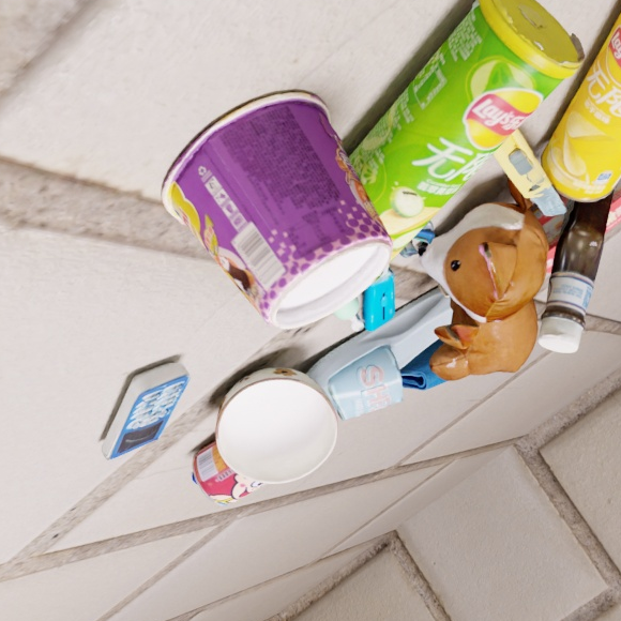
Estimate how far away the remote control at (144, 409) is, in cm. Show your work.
Edge pixels: (168, 361), (116, 458)
Real size across the view ≈ 9.0 cm
Size in pixels = √((168 - 116)² + (458 - 361)²) = 110 px
Focal length ≈ 980 px
Distance from the camera = focal length × real size / size in pixels = 980 × 9.0 / 110 = 80.2 cm
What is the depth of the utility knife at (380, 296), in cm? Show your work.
Edge pixels: (387, 268), (365, 330)
Real size across the view ≈ 5.8 cm
Size in pixels = √((387 - 365)² + (330 - 268)²) = 66 px
Distance from the camera = focal length × real size / size in pixels = 980 × 5.8 / 66 = 86.1 cm
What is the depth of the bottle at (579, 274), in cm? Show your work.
Edge pixels: (589, 202), (556, 353)
Real size across the view ≈ 13.7 cm
Size in pixels = √((589 - 556)² + (353 - 202)²) = 155 px
Distance from the camera = focal length × real size / size in pixels = 980 × 13.7 / 155 = 86.6 cm
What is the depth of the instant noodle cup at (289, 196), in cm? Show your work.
Edge pixels: (225, 114), (326, 316)
Real size across the view ≈ 13.0 cm
Size in pixels = √((326 - 225)² + (316 - 114)²) = 226 px
Distance from the camera = focal length × real size / size in pixels = 980 × 13.0 / 226 = 56.4 cm
